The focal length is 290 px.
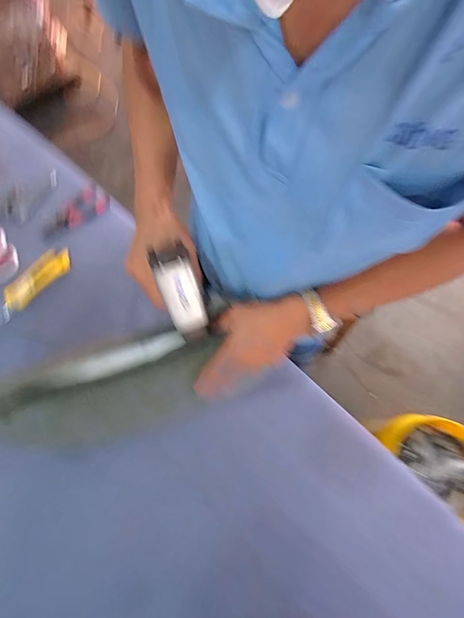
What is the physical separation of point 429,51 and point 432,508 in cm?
68.3

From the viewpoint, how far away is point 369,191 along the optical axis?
0.626 ft

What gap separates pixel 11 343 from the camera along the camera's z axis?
543 millimetres

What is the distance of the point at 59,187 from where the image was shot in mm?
672

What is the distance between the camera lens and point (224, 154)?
0.25 metres

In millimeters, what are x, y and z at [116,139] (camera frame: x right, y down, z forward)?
(-639, -940, 1622)

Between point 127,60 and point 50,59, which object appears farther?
point 50,59

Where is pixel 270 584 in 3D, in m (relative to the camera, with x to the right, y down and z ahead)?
(0.061, 0.442, 0.470)

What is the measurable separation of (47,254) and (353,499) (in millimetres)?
761

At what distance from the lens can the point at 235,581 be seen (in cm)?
45.2

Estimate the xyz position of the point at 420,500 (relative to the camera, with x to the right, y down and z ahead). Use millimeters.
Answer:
(347, 353, 541)

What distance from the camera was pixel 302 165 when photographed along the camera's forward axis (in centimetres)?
20.2

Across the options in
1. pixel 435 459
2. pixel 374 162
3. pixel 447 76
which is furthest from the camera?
pixel 435 459

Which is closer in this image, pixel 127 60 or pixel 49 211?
pixel 127 60

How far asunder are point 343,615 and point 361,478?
0.20 m

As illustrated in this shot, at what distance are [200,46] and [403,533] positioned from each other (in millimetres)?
743

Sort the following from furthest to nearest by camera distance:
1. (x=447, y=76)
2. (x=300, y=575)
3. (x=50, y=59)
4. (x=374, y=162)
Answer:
(x=50, y=59), (x=300, y=575), (x=374, y=162), (x=447, y=76)

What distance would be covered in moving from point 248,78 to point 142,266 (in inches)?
8.37

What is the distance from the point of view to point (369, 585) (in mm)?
494

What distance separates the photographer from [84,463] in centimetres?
43.0

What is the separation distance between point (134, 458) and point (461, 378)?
1.56 m

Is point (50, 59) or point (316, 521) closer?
point (316, 521)

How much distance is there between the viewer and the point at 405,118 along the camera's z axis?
0.517 ft
